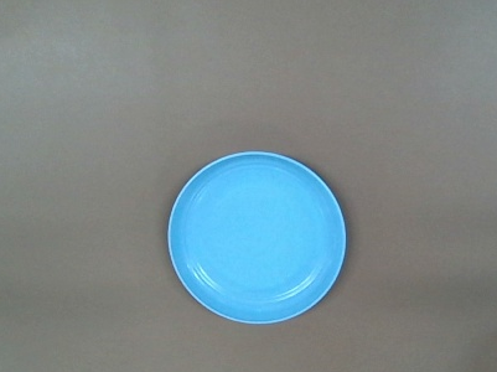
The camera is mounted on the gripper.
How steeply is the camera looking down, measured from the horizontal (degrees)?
80 deg
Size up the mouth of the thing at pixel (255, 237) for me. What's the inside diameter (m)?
0.19m
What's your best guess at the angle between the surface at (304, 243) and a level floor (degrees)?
2 deg
